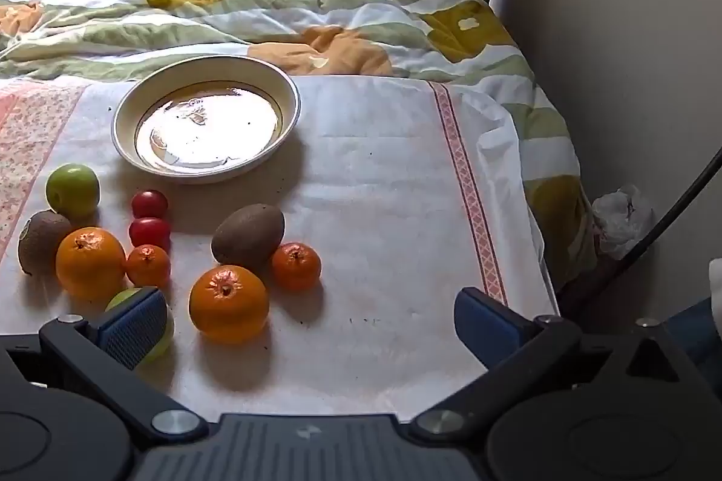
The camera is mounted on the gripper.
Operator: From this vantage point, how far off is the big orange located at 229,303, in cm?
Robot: About 30.4 cm
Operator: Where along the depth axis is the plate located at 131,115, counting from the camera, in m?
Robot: About 0.476 m
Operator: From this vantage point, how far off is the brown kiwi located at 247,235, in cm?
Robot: About 35.2 cm
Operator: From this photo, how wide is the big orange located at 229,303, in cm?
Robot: About 5.9 cm
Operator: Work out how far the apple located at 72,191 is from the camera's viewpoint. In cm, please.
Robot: About 37.7 cm
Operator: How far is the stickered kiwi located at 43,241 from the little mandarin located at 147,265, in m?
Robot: About 0.102 m
